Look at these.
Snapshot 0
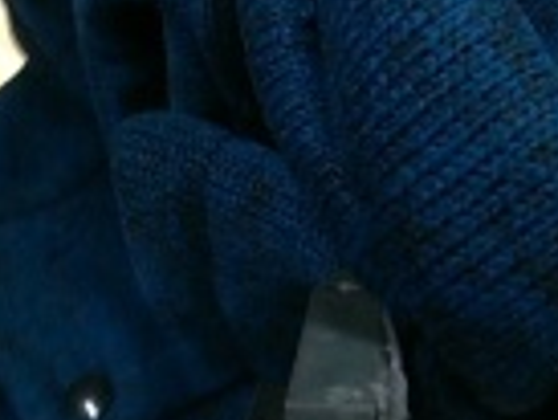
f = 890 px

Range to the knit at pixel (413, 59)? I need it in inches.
~3.4 inches

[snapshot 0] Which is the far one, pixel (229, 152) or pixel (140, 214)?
pixel (140, 214)

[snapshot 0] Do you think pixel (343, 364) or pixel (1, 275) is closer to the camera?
pixel (343, 364)

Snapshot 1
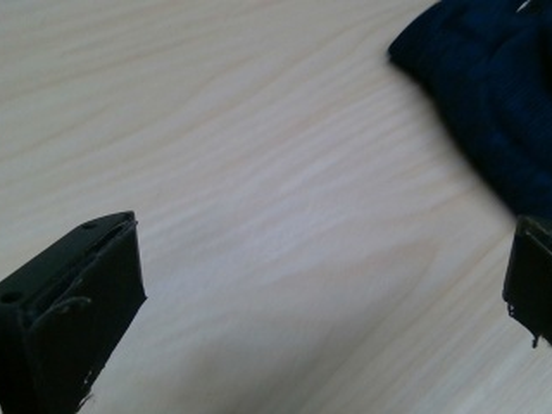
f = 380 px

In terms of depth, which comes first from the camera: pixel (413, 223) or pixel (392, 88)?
pixel (413, 223)

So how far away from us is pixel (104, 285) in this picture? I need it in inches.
~3.0 inches

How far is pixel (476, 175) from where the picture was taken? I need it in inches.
~6.8 inches

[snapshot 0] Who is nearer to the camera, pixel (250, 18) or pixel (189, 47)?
pixel (250, 18)

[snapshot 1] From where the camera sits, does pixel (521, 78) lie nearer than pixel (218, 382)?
no

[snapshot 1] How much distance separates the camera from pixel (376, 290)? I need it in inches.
~5.6 inches

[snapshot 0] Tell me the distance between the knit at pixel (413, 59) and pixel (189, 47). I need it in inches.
~2.3 inches

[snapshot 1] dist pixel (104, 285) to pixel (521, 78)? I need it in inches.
~7.9 inches

